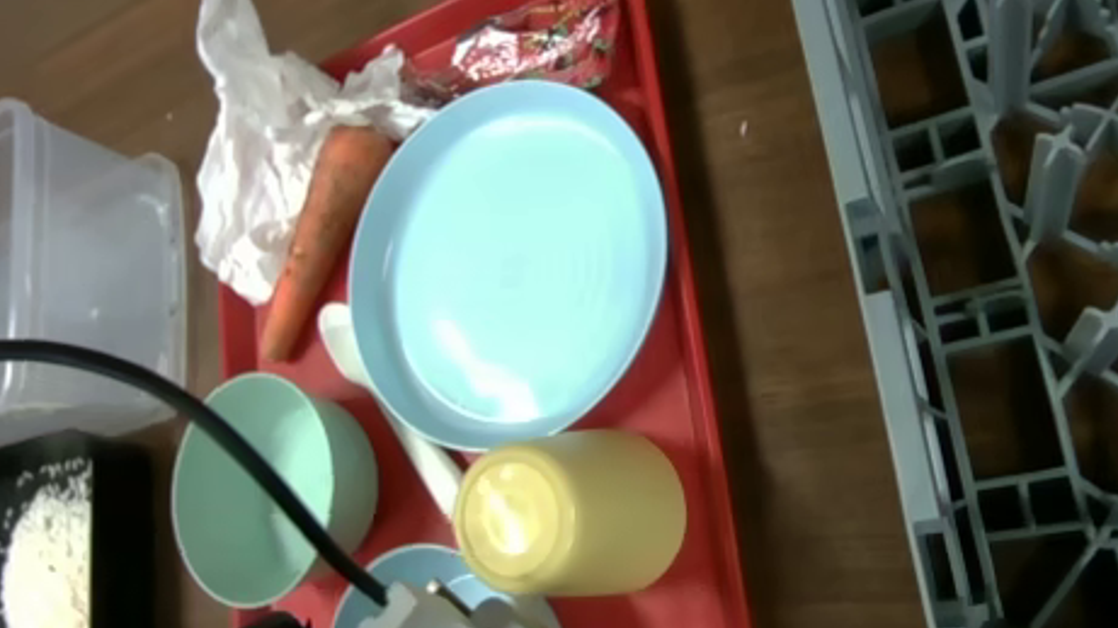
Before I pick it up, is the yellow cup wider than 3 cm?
yes
